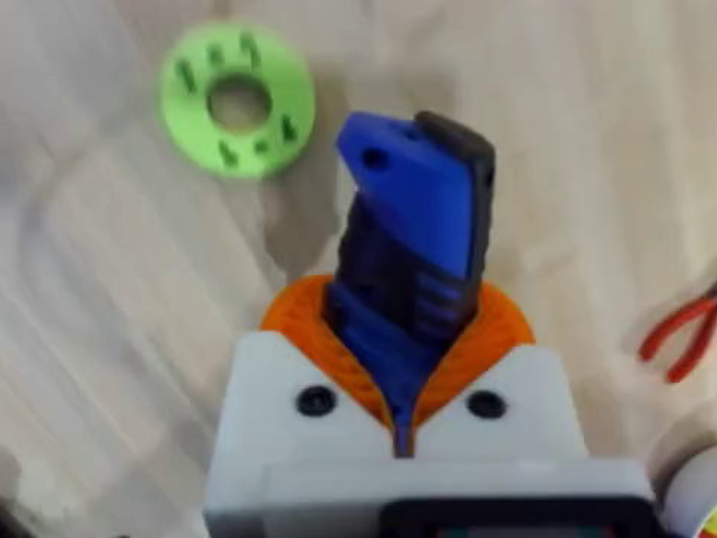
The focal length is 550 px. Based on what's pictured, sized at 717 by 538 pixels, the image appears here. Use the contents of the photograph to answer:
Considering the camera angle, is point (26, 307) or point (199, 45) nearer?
point (199, 45)

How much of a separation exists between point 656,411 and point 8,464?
541mm

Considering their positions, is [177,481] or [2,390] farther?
[177,481]

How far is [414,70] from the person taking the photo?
35.6 cm

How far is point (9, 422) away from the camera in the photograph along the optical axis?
0.387 metres

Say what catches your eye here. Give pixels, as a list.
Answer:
- screwdriver (411,238)

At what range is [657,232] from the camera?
437 millimetres

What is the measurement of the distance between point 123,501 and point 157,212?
231mm

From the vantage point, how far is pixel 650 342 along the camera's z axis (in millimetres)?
470

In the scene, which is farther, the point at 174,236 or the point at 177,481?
the point at 177,481

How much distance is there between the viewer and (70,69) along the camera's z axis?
31.9 cm

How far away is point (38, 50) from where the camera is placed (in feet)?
1.027

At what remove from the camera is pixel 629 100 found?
15.49 inches

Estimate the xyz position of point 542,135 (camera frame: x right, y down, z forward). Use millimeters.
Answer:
(134, -97, 389)

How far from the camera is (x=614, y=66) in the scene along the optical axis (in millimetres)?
383

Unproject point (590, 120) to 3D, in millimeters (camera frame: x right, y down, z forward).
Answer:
(171, -110, 392)

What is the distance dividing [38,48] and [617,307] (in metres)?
0.452

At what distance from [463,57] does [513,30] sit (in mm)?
39
